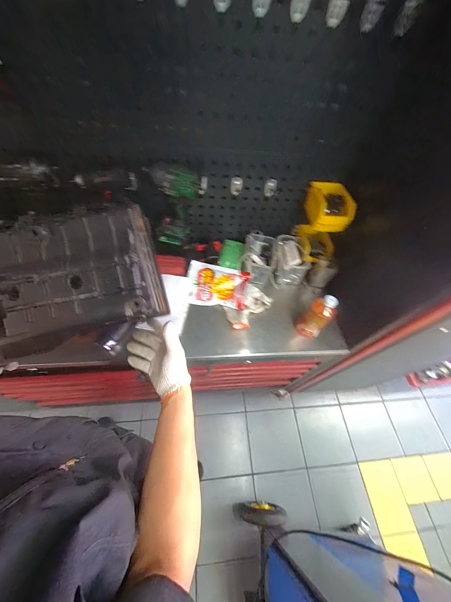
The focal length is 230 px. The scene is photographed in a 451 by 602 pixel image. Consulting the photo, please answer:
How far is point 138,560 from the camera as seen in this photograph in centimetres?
28.5

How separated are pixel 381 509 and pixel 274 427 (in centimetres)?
63.5

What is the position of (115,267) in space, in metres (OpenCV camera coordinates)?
(-0.176, -0.053, 0.368)

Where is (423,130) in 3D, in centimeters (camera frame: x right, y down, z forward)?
(52.2, -44.9, 60.6)

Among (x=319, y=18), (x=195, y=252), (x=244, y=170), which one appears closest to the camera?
(x=319, y=18)

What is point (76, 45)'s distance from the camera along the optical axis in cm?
40.2

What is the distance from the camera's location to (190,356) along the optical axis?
70.7cm

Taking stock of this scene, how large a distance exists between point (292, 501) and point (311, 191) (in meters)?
1.429

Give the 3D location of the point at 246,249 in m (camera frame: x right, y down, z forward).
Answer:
(0.082, -0.199, 0.889)

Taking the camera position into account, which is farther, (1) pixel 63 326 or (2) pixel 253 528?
(2) pixel 253 528

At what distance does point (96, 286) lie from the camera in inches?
14.58

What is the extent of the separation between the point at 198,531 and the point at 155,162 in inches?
30.16

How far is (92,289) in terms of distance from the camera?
0.372 metres

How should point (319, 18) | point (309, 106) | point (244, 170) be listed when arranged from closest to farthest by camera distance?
point (319, 18) → point (309, 106) → point (244, 170)

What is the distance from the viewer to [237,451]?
50.37 inches

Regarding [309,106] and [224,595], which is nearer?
[309,106]

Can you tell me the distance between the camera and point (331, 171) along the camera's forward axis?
0.718 metres

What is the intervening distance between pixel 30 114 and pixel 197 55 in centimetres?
39.7

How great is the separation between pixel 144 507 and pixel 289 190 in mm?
866

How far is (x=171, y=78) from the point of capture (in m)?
0.500

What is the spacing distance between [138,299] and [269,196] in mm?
618

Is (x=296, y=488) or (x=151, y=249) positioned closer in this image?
(x=151, y=249)

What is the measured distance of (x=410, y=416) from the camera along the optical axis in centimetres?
146.3
